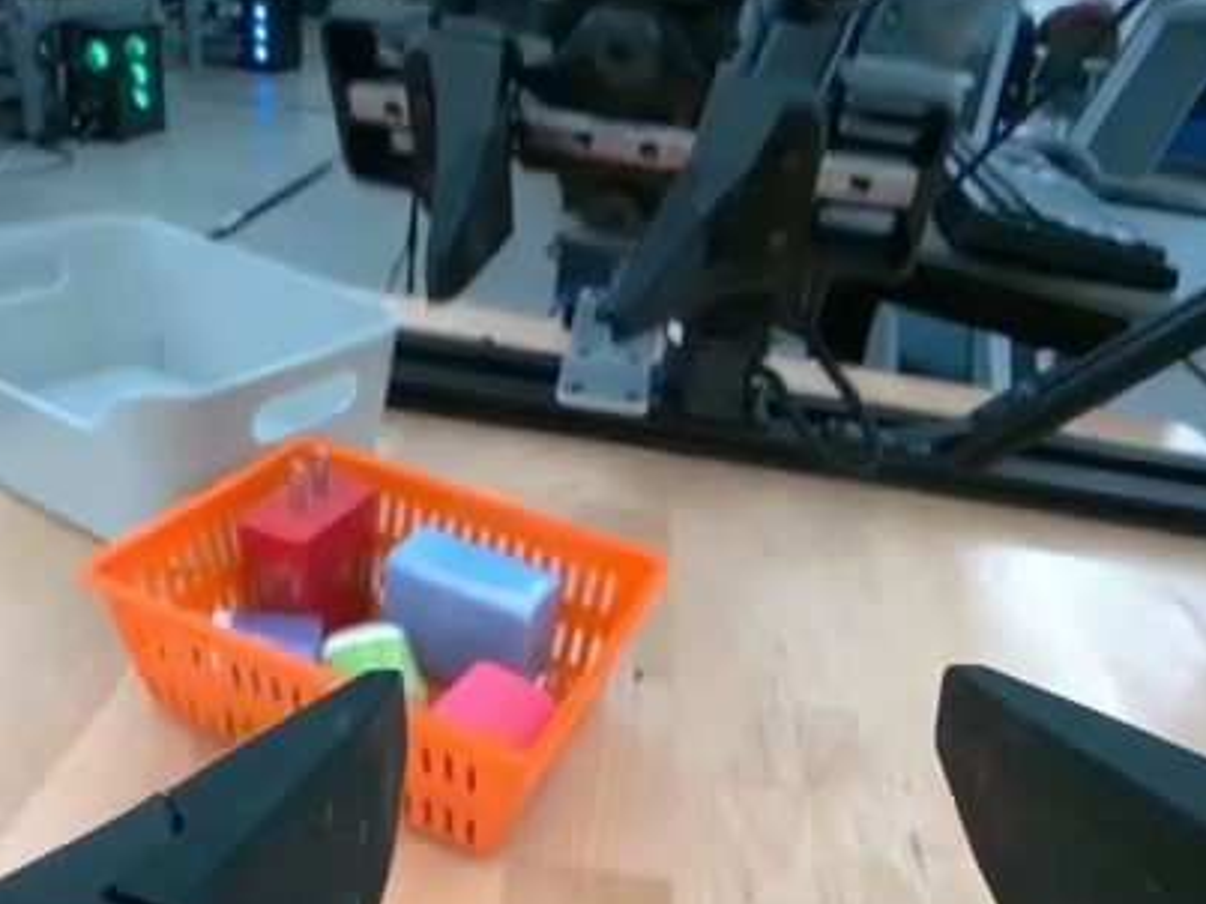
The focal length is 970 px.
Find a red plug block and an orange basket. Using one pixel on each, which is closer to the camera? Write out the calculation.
Red plug block: pixel (309, 525), depth ≈ 32.0 cm
Orange basket: pixel (228, 683), depth ≈ 28.8 cm
Compare the depths: 28.8 < 32.0
Closer: orange basket
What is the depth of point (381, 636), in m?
0.312
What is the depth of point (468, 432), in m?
0.517
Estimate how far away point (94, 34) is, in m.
4.167
